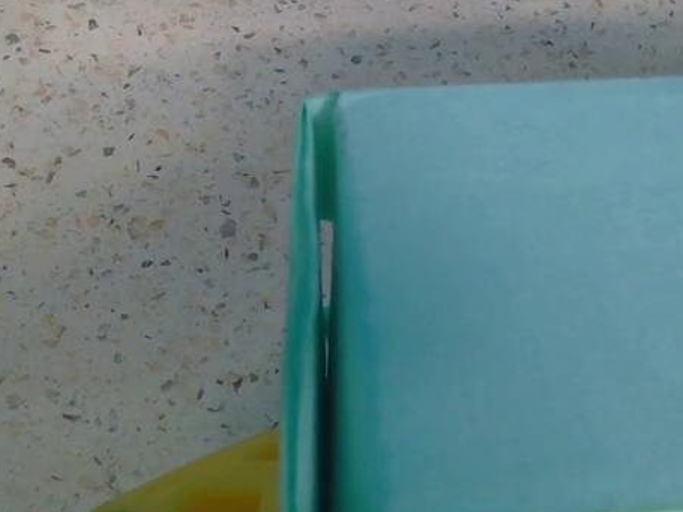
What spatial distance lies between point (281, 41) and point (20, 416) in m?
0.120

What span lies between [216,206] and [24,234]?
0.049m

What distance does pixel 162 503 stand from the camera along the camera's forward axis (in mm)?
67

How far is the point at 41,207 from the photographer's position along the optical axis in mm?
149

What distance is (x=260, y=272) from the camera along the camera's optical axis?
0.150m

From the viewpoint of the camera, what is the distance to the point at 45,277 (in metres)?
0.144

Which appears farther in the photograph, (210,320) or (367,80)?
(367,80)

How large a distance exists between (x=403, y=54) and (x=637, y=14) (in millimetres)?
78

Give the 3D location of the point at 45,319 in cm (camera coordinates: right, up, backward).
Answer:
(-7.3, -1.5, -14.1)

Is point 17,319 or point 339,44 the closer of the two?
point 17,319

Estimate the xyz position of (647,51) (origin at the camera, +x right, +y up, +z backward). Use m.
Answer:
(0.095, 0.063, -0.180)

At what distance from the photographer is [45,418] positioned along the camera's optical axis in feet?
0.446

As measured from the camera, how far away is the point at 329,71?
167mm

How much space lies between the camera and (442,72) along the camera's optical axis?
171mm

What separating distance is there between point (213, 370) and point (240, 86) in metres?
0.079

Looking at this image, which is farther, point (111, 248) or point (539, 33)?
point (539, 33)

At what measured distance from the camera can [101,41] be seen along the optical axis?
162 mm
